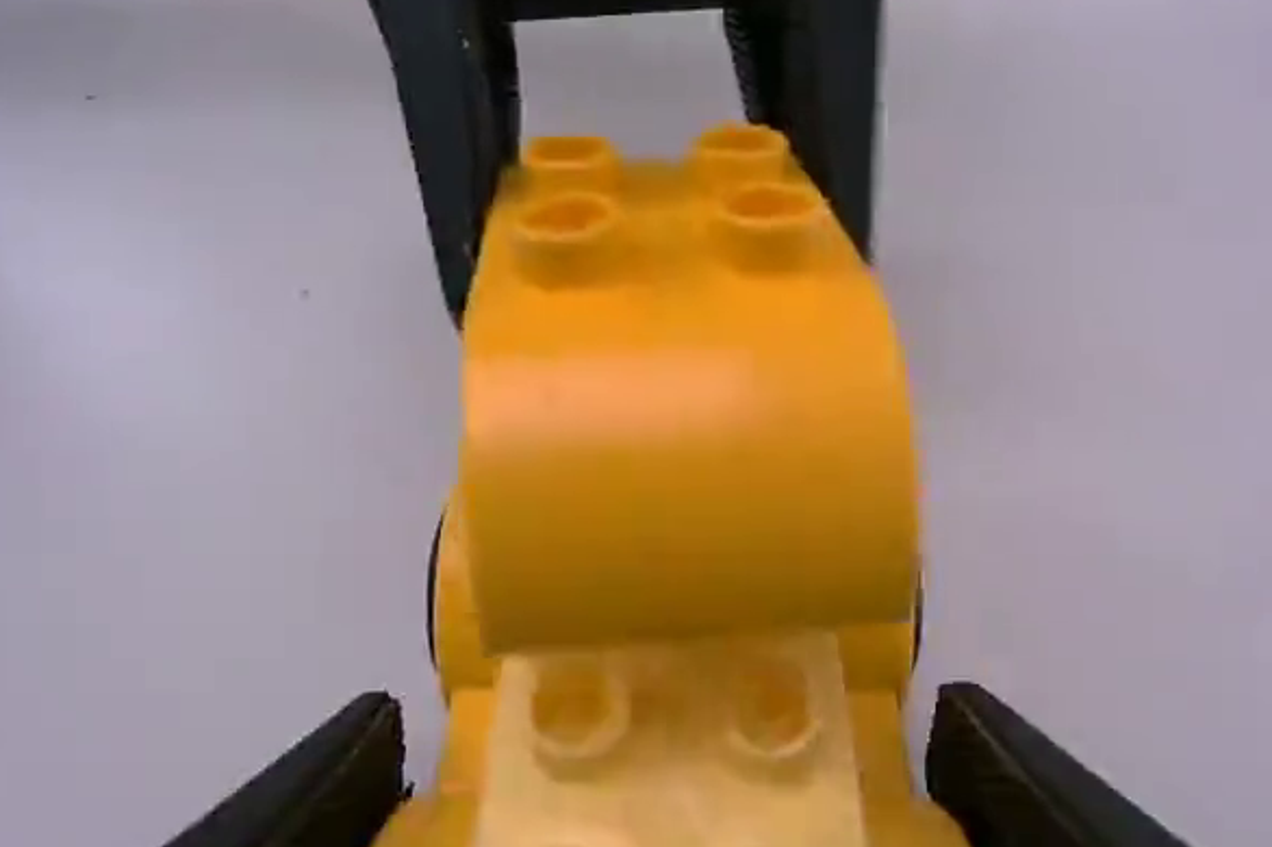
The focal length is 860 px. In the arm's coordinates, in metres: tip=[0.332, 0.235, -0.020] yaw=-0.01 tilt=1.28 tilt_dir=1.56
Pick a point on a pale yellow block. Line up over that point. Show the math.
Pale yellow block: at (667, 774)
Spot straight below the gripper: (675, 736)
Gap right in the image: about -0.001 m
Gap up in the image: about -0.019 m
Image right, in the arm's axes = (cos(yaw), sin(yaw)) = (cos(-0.01), sin(-0.01)) = (1.000, -0.010)
Image up, in the arm's axes = (-sin(yaw), cos(yaw)) = (0.010, 1.000)
Move = gap right * image right + gap up * image up = -0.001 * (1.000, -0.010) + (-0.019) * (0.010, 1.000) = (-0.001, -0.019) m
Target = tip + move = (0.332, 0.235) + (-0.001, -0.019) = (0.331, 0.216) m
Length of the move = sqrt((-0.001)^2 + (-0.019)^2) = 0.019 m
Lined up already (within 0.02 m)? 0.019 < 0.02, so yes
